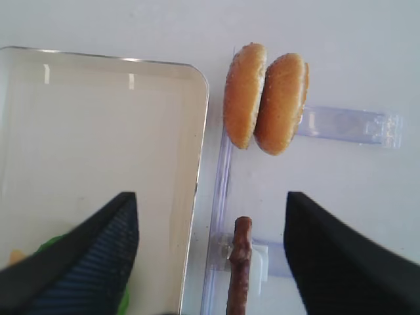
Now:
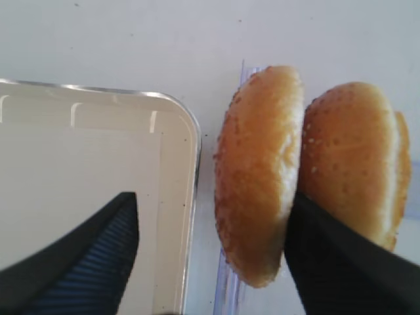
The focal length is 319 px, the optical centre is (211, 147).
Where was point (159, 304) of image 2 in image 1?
[178, 199]
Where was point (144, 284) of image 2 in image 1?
[169, 187]
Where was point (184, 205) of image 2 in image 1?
[196, 135]
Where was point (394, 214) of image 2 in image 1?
[301, 99]
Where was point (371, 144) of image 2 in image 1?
[293, 72]
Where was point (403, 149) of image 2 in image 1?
[306, 75]
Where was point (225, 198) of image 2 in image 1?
[231, 96]
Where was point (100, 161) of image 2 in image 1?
[144, 110]
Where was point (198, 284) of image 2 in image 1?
[204, 185]
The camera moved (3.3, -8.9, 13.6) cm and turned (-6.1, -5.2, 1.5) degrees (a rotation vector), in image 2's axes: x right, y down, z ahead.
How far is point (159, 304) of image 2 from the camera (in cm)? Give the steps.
In image 1: (178, 199)
Lens distortion: small
Without the rotation = (178, 199) rotated by (6.1, 5.2, -1.5) degrees = (208, 165)
Parallax in y = 165 - 304 = -139 px
Pixels from centre = 165 - 147 = 18 px
Depth = (focal length * move down - pixels from centre * move ahead) / parallax = (319 * (-8.9) - 18 * 13.6) / (-139) = (-2839.1 - 244.8) / (-139) = -3083.9 / (-139) = 22.2 cm
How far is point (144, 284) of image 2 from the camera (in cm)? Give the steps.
In image 1: (169, 187)
Lens distortion: small
Without the rotation = (169, 187) rotated by (6.1, 5.2, -1.5) degrees = (199, 153)
Parallax in y = 153 - 284 = -131 px
Pixels from centre = 153 - 147 = 6 px
Depth = (focal length * move down - pixels from centre * move ahead) / parallax = (319 * (-8.9) - 6 * 13.6) / (-131) = (-2839.1 - 81.6) / (-131) = -2920.7 / (-131) = 22.3 cm
